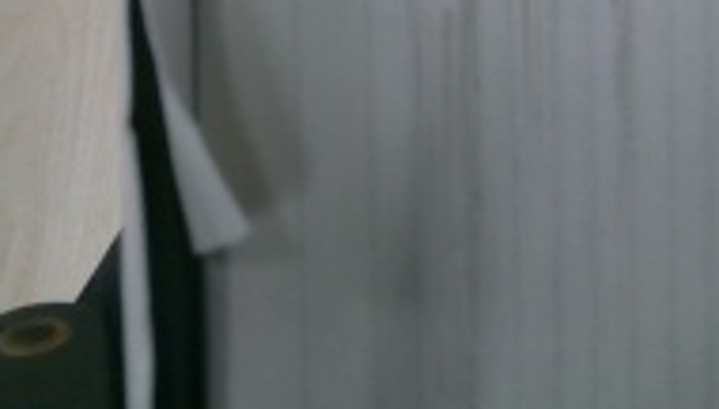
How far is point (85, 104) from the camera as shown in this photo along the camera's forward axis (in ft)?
0.819

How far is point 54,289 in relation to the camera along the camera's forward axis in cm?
25.1

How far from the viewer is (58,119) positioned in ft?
0.820

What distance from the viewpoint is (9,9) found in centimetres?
25.0

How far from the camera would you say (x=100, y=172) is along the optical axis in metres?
0.250
